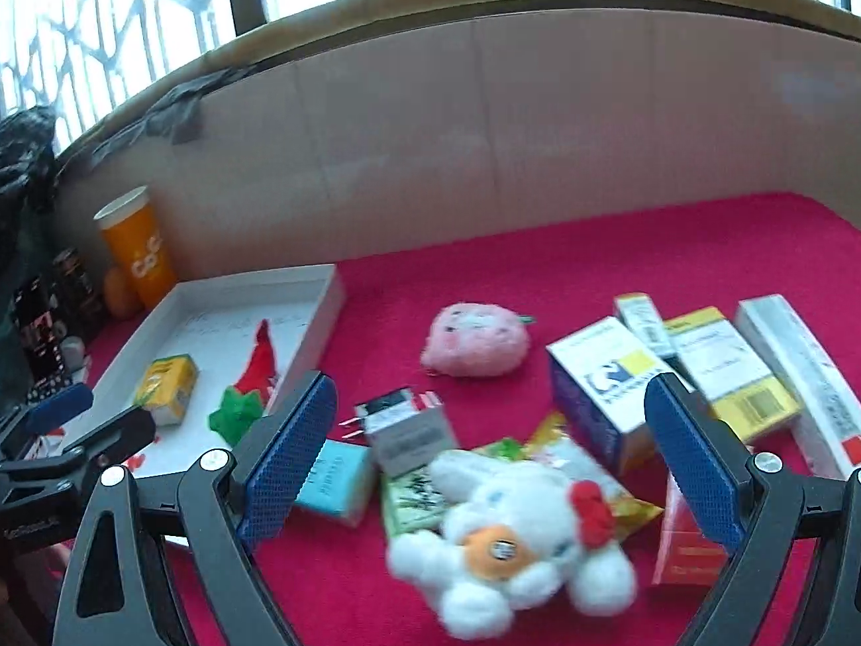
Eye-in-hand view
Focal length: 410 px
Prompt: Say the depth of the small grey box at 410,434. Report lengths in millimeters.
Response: 221 mm

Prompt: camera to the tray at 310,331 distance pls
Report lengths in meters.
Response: 0.32 m

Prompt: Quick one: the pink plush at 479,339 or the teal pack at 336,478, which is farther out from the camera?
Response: the pink plush

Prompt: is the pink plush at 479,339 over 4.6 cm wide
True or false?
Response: true

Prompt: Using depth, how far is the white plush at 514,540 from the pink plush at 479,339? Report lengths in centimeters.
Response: 15 cm

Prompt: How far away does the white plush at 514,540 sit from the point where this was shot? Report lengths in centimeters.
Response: 14 cm

